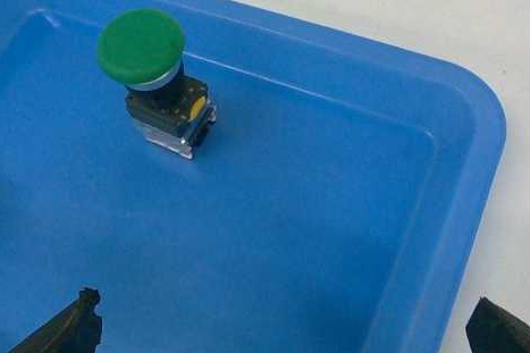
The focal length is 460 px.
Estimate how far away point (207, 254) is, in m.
0.237
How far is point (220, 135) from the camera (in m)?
0.260
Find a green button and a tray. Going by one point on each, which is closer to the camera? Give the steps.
Green button: pixel (141, 43), depth ≈ 19.5 cm
Tray: pixel (300, 250), depth ≈ 23.3 cm
Depths: 19.5 < 23.3
Closer: green button
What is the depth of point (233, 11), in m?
0.254
